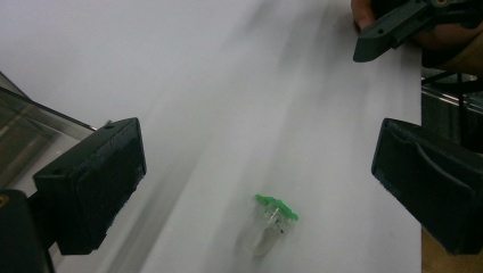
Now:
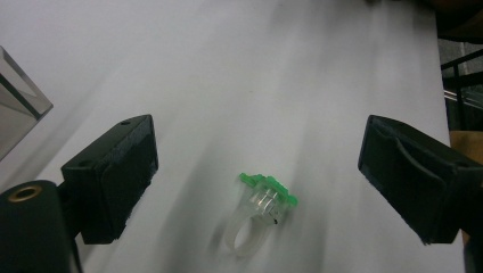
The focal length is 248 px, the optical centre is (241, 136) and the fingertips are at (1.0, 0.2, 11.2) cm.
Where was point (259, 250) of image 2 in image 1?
[269, 252]
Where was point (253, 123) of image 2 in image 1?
[265, 153]
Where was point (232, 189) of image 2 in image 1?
[250, 205]
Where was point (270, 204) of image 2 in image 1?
[278, 219]
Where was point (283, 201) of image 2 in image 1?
[287, 217]
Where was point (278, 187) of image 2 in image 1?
[284, 207]
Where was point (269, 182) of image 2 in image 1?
[278, 203]
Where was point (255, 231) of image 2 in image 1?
[267, 238]
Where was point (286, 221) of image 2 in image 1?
[289, 231]
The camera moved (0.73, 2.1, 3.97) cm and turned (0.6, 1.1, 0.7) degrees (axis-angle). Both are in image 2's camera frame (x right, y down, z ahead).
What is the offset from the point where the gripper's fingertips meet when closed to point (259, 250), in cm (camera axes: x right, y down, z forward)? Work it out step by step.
In image 1: (269, 252)
Lens distortion: small
Corrected for the turn = (269, 252) rotated by (-0.6, -1.1, -0.7) degrees = (266, 255)
Shift in x = 266 - 259 = 7 px, too small to triangulate
Estimated depth ~ 10.6 cm
Right of the camera = (x - centre x) * depth / focal length = (259 - 241) * 10.6 / 248 = 0.8 cm
Down from the camera = (y - centre y) * depth / focal length = (250 - 136) * 10.6 / 248 = 4.9 cm
From the fingertips = (right, down, depth) - fingertips = (0.8, 4.9, 10.6) - (1.0, 0.2, 11.2) = (-0.2, 4.7, -0.6) cm
Would closing now pinch that exact spot? no
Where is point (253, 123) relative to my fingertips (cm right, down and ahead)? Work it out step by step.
In image 1: (265, 153)
Lens distortion: small
Corrected for the turn = (265, 153) rotated by (-0.6, -1.1, -0.7) degrees = (260, 155)
Shift in y = 155 - 123 = 32 px
Pixels from centre = 155 - 136 = 19 px
Depth = (focal length * move down - pixels from centre * move ahead) / shift = (248 * 2.1 - 19 * 3.97) / 32 = (520.8 - 75.43) / 32 = 445.37 / 32 = 13.9 cm
Right of the camera = (x - centre x) * depth / focal length = (253 - 241) * 13.9 / 248 = 0.7 cm
Down from the camera = (y - centre y) * depth / focal length = (123 - 136) * 13.9 / 248 = -0.7 cm
From the fingertips = (right, down, depth) - fingertips = (0.7, -0.7, 13.9) - (1.0, 0.2, 11.2) = (-0.3, -0.9, 2.7) cm
Would closing now pinch that exact spot? no
